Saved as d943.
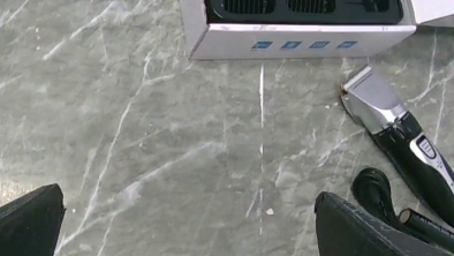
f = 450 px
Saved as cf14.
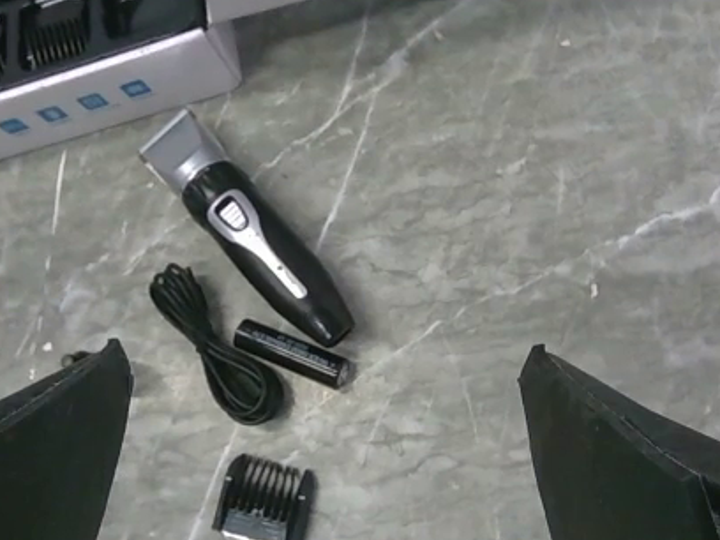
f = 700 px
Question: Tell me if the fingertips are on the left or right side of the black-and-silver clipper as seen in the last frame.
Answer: right

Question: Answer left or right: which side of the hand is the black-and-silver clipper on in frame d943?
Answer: right

